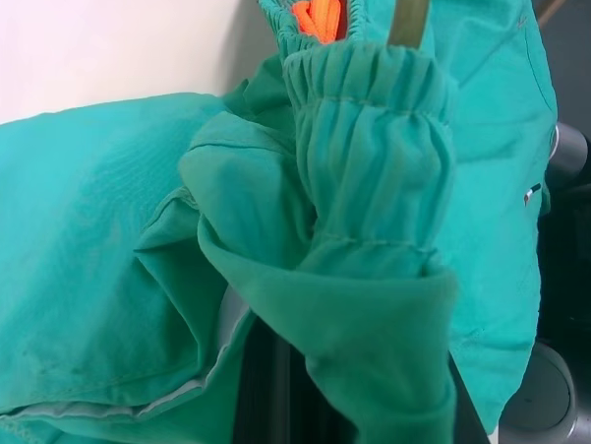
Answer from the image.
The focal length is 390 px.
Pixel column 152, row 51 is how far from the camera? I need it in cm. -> around 19.7cm
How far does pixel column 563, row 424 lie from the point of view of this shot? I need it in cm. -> around 27.2cm
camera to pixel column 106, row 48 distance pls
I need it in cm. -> around 19.2cm
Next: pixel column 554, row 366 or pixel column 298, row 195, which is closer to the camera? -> pixel column 298, row 195
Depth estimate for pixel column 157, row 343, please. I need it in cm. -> around 10.2cm
